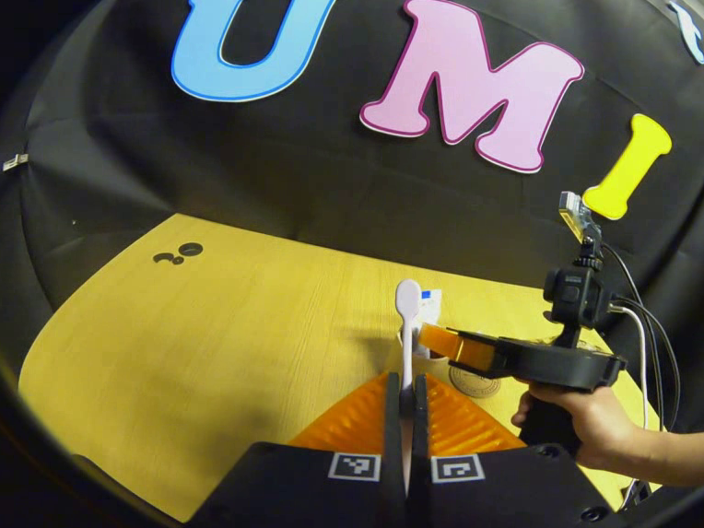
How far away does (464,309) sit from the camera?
0.59m

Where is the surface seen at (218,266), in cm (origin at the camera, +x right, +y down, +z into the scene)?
(-26.6, 0.9, 54.4)

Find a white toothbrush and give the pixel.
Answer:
[408, 315]

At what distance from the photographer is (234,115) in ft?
1.48

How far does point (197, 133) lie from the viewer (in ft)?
1.55

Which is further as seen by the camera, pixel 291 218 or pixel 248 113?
pixel 291 218

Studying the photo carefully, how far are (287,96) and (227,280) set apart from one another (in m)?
0.38

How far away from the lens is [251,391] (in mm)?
340

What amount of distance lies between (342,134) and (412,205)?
0.689ft

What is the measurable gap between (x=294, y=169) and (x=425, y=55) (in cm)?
33.1

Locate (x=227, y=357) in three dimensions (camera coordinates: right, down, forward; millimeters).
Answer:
(-184, 150, 379)

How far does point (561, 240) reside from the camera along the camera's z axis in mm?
561

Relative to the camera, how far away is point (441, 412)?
101mm

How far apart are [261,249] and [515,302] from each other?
0.62 metres

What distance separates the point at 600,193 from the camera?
1.471 ft

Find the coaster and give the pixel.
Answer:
(475, 385)

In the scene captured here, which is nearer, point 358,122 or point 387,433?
point 387,433

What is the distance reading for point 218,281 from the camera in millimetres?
510

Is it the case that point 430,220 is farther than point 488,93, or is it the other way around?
point 430,220
